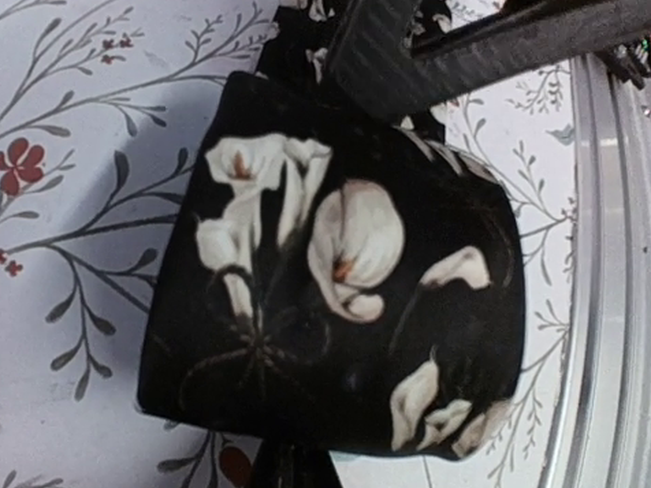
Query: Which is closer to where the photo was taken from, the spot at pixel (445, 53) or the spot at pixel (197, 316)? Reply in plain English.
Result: Closer: the spot at pixel (197, 316)
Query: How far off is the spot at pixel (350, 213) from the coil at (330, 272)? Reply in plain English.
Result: My estimate is 9 millimetres.
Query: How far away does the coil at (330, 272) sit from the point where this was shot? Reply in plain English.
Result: About 65 millimetres from the camera.
